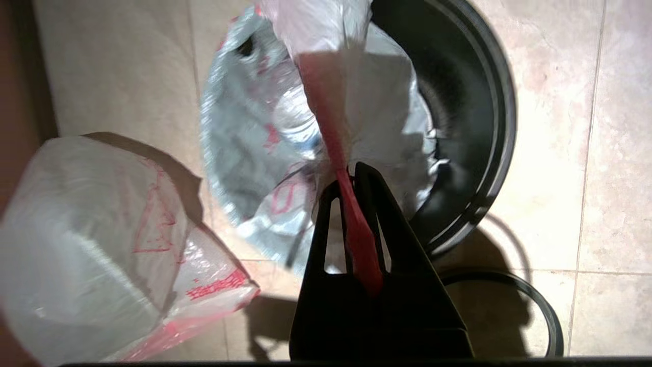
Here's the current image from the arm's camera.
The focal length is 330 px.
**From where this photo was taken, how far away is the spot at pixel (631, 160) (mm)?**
About 461 millimetres

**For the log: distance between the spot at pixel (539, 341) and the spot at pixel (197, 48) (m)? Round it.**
About 0.77 metres

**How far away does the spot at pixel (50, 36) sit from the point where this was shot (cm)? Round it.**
About 61 centimetres

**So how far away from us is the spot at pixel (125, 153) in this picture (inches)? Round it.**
About 20 inches

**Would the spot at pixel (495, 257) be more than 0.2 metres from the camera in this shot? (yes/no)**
Yes

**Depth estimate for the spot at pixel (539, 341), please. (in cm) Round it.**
About 53 centimetres

